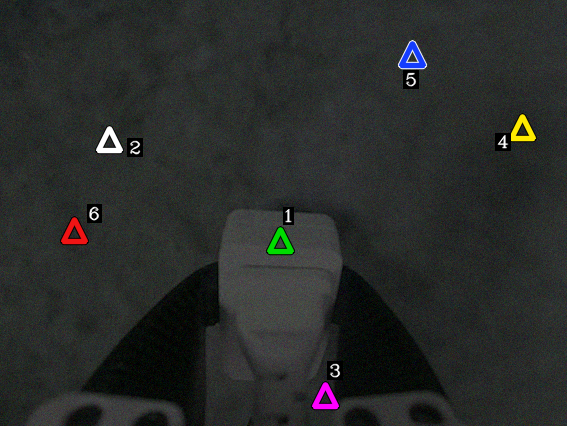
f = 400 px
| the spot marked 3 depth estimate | 6.8 inches |
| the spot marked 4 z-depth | 4.7 inches |
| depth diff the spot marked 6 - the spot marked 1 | 1.0 inches |
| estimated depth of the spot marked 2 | 4.8 inches |
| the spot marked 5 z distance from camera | 4.3 inches |
